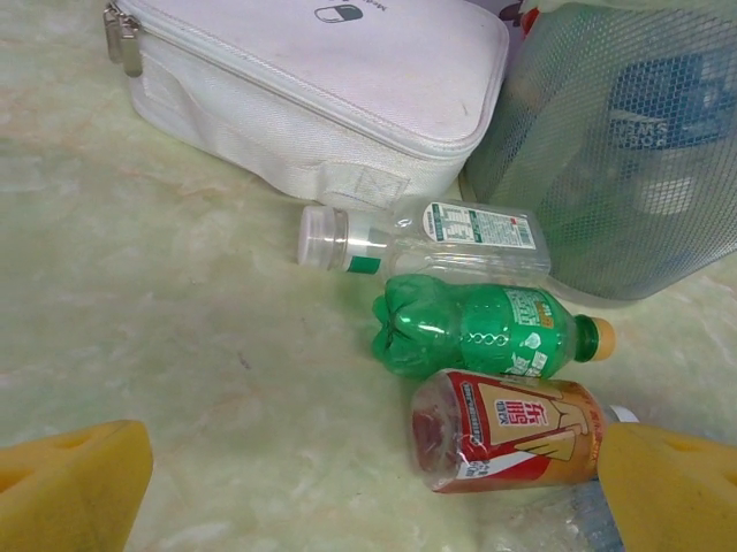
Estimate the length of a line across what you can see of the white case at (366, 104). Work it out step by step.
True size ≈ 25.9 cm
Endpoints: (133, 104), (494, 104)
Size in the image = 494 − 133 = 361 px
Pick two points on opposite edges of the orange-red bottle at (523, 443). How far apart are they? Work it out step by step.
True size ≈ 5.7 cm
Endpoints: (523, 377), (523, 487)
Size in the image = 487 − 377 = 110 px
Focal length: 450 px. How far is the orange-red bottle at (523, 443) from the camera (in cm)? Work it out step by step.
Distance from the camera = focal length × true size / size in the image = 450 × 5.7 / 110 = 23.3 cm
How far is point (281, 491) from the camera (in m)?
0.23
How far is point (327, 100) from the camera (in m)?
0.27
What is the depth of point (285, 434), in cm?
24.7
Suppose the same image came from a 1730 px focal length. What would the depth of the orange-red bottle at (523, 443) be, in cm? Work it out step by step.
Distance from the camera = focal length × true size / size in the image = 1730 × 5.7 / 110 = 89.6 cm
